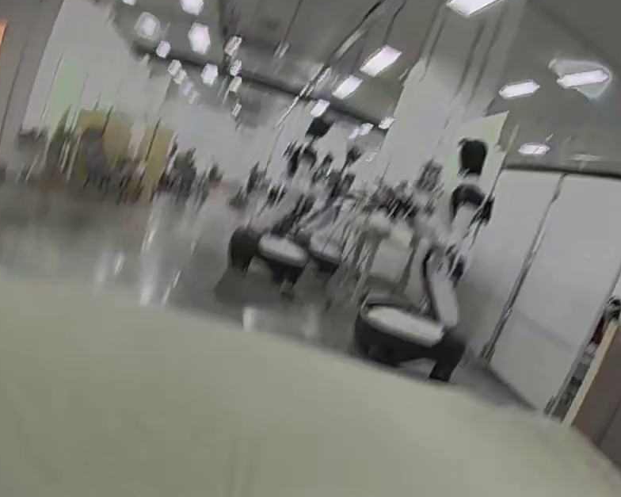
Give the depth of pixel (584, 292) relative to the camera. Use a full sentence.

The distance from the camera to pixel (584, 292) comes out to 277 cm.

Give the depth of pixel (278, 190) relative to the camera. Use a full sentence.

The distance from the camera to pixel (278, 190) comes out to 418 cm.

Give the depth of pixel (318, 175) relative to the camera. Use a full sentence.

The distance from the camera to pixel (318, 175) comes out to 409 cm.

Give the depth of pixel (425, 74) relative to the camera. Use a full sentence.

The distance from the camera to pixel (425, 74) comes out to 628 cm.

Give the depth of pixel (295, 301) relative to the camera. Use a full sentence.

The distance from the camera to pixel (295, 301) comes out to 384 cm.

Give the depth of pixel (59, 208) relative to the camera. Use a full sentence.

The distance from the camera to pixel (59, 208) comes out to 519 cm.

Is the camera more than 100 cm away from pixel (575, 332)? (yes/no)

yes

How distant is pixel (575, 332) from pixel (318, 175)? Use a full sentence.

A straight line from pixel (318, 175) to pixel (575, 332) would be 250 cm long.

